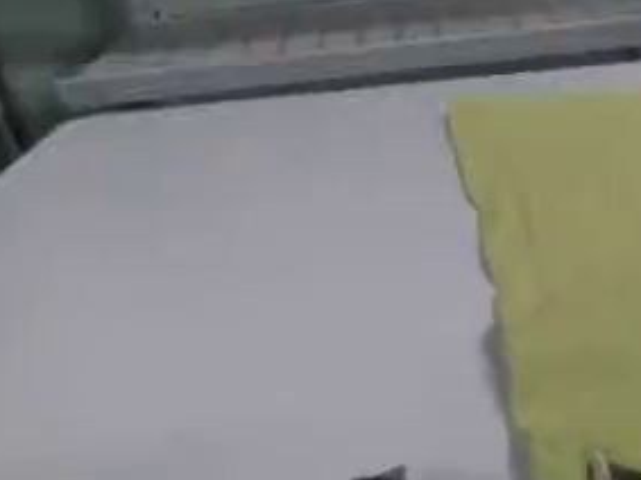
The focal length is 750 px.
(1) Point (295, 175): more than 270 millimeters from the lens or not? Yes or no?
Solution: Yes
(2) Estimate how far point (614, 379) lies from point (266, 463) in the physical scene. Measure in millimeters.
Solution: I'd say 142 millimeters.
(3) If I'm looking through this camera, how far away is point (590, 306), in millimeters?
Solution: 331 millimeters.
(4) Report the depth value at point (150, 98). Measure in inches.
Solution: 44.4 inches.
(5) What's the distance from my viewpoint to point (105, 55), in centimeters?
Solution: The depth is 123.7 centimeters.
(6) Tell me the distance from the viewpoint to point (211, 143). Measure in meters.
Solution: Around 0.613 meters.
